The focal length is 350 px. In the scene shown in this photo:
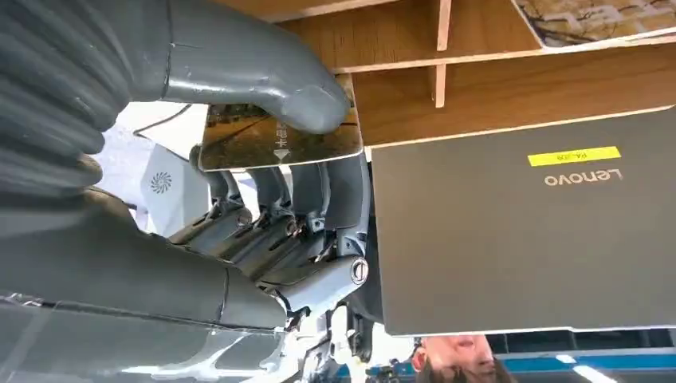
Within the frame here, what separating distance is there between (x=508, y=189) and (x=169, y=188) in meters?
1.325

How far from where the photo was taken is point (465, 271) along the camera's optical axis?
264 mm

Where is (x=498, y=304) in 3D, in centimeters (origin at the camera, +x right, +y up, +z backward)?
(11.5, -7.9, -24.7)

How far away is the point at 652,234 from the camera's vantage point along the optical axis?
25.1 cm

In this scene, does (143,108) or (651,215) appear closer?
(651,215)

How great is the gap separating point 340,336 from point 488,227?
1714mm

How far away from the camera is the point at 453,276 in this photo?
10.39 inches

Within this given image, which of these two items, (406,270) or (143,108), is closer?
(406,270)

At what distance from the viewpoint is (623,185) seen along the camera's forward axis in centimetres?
27.4

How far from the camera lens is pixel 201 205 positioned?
141.3 cm

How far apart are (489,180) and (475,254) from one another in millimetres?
71

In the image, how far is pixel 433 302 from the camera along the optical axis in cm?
25.7

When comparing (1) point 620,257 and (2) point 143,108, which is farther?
(2) point 143,108

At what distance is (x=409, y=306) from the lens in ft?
0.847

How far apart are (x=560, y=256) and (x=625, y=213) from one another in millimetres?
64

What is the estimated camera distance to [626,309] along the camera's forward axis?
0.753 feet

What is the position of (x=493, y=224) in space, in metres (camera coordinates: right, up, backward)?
(0.125, -0.025, -0.279)

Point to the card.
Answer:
(280,138)
